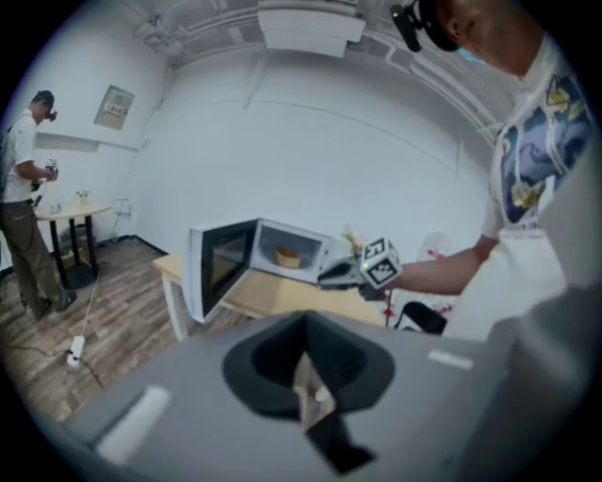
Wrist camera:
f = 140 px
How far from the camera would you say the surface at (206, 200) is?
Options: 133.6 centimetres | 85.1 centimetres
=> 133.6 centimetres
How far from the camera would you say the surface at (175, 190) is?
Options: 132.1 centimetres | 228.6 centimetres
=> 132.1 centimetres
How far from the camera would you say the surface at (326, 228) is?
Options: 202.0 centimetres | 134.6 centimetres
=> 134.6 centimetres
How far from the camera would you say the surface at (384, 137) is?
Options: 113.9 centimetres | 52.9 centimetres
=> 113.9 centimetres
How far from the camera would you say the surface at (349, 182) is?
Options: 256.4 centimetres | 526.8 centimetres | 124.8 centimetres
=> 124.8 centimetres
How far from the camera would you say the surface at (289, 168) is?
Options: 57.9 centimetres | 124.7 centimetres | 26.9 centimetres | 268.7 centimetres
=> 124.7 centimetres
